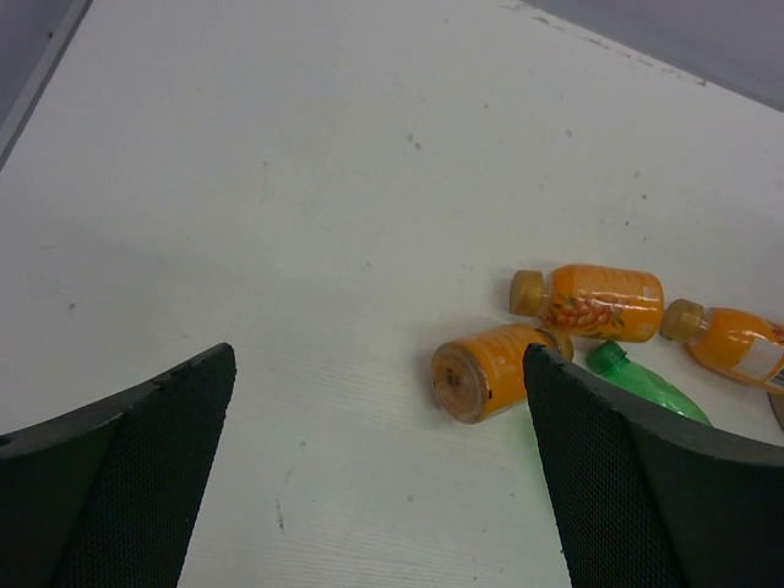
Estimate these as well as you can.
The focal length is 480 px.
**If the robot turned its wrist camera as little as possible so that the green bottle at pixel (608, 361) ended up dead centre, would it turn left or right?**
right

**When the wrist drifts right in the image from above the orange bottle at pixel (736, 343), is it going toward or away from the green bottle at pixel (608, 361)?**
away from

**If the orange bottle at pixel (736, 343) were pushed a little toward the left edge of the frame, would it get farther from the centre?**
no

